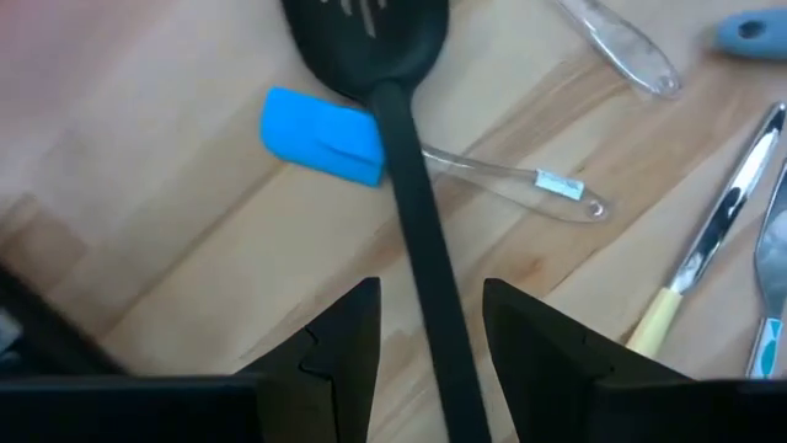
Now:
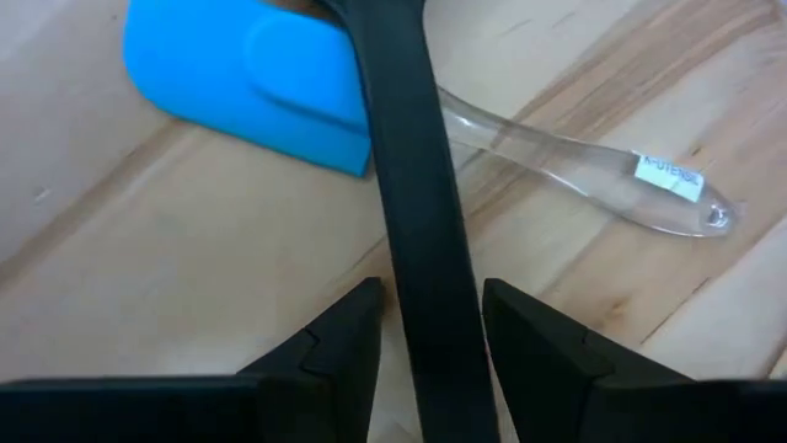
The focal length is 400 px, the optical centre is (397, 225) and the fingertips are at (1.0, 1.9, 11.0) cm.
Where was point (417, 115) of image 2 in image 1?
[412, 161]
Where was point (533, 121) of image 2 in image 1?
[475, 154]
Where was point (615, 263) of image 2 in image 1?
[533, 237]
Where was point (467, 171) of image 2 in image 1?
[437, 182]
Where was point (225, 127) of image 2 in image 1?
[305, 162]
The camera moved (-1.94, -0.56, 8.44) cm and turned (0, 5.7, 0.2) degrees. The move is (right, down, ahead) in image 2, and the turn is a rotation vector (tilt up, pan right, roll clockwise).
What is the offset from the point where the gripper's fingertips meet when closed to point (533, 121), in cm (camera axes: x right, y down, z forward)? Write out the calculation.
In image 1: (475, 154)
Lens distortion: small
Without the rotation = (475, 154) rotated by (0, -5.7, -0.2) degrees = (434, 155)
Shift in x = 434 - 533 = -99 px
Pixels from centre = 434 - 397 = 37 px
Depth = (focal length × move right - pixels from centre × move ahead) / shift = (400 × (-1.94) - 37 × 8.44) / (-99) = (-776 - 312.28) / (-99) = -1088.28 / (-99) = 11.0 cm
Right of the camera = (x - centre x) × depth / focal length = (533 - 397) × 11.0 / 400 = 3.7 cm
Down from the camera = (y - centre y) × depth / focal length = (121 - 225) × 11.0 / 400 = -2.9 cm
From the fingertips = (right, down, depth) - fingertips = (3.7, -2.9, 11.0) - (1.0, 1.9, 11.0) = (2.7, -4.8, 0.0) cm
Between the fingers? no
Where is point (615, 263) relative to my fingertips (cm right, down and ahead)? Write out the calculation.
In image 1: (533, 237)
Lens distortion: small
Without the rotation = (533, 237) rotated by (0, -5.7, -0.2) degrees = (490, 236)
Shift in x = 490 - 615 = -125 px
Pixels from centre = 490 - 397 = 93 px
Depth = (focal length × move right - pixels from centre × move ahead) / shift = (400 × (-1.94) - 93 × 8.44) / (-125) = (-776 - 784.92) / (-125) = -1560.92 / (-125) = 12.5 cm
Right of the camera = (x - centre x) × depth / focal length = (615 - 397) × 12.5 / 400 = 6.8 cm
Down from the camera = (y - centre y) × depth / focal length = (263 - 225) × 12.5 / 400 = 1.2 cm
From the fingertips = (right, down, depth) - fingertips = (6.8, 1.2, 12.5) - (1.0, 1.9, 11.0) = (5.8, -0.7, 1.5) cm
Between the fingers? no
